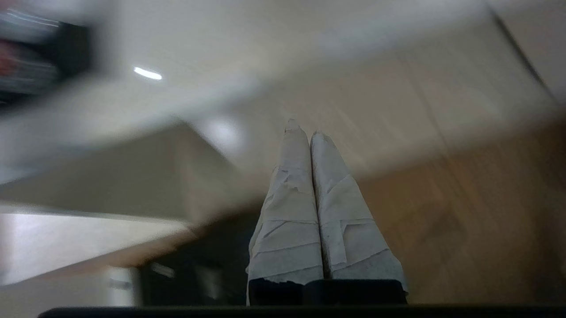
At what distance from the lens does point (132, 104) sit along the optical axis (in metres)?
0.42

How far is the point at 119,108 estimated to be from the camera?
425 millimetres

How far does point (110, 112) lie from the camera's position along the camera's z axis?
16.76 inches

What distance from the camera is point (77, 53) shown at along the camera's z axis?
453 mm

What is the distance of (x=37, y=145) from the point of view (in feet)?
1.42
